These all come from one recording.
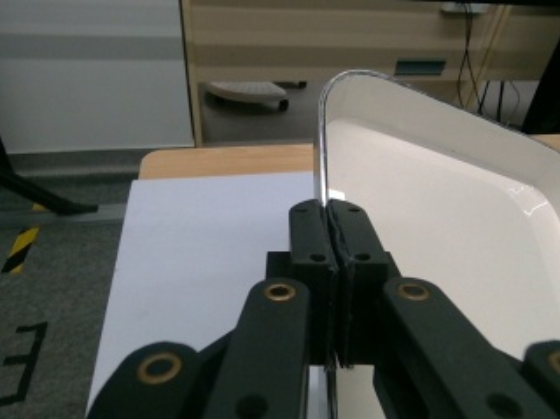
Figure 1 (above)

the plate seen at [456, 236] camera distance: 8 inches
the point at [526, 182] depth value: 9 inches
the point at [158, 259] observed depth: 12 inches
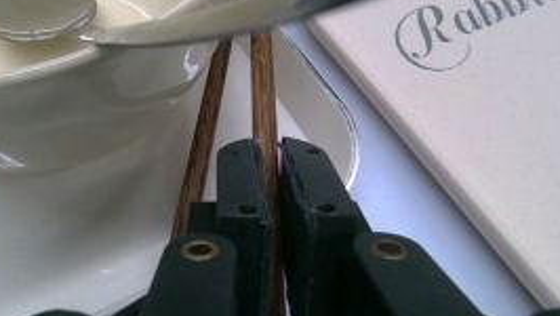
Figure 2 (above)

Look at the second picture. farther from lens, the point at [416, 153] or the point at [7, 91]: the point at [416, 153]
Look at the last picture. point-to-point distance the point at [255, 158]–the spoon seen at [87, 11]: 4 inches
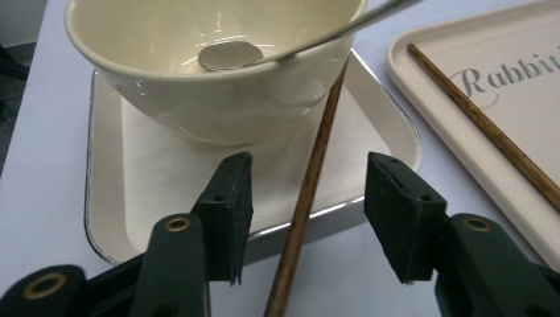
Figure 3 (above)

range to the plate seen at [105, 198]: 5 inches
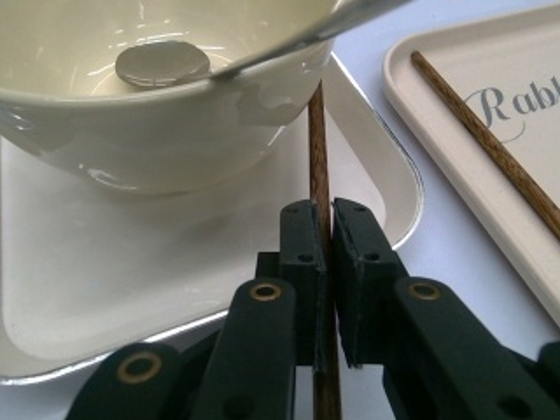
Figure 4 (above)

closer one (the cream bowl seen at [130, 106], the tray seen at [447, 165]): the cream bowl
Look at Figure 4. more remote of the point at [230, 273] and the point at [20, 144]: the point at [230, 273]
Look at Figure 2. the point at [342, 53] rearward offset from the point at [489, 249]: 1 inch
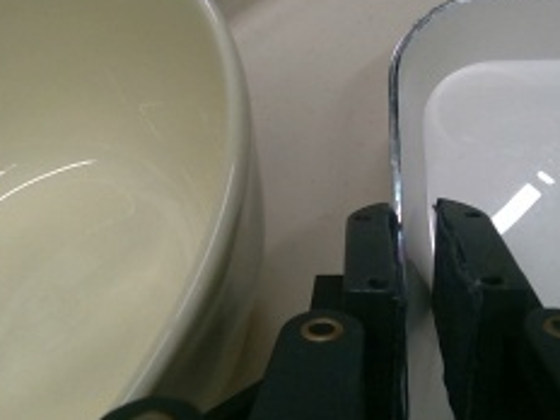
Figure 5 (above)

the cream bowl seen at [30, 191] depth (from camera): 6 inches
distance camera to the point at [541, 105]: 5 inches
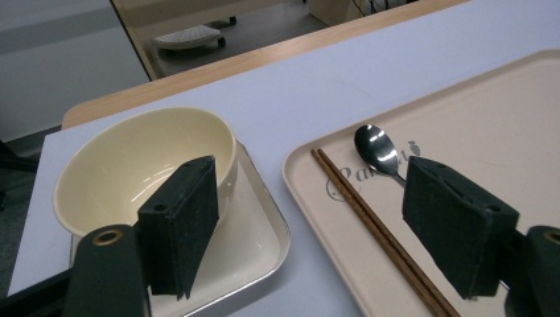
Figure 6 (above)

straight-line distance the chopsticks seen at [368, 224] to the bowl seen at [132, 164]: 8 inches
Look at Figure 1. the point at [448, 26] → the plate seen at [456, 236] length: 59 inches
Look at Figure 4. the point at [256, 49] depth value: 6 inches
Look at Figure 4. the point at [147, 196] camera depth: 6 inches
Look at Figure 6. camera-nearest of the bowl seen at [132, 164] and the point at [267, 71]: the bowl seen at [132, 164]
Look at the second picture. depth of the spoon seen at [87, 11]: 6 inches
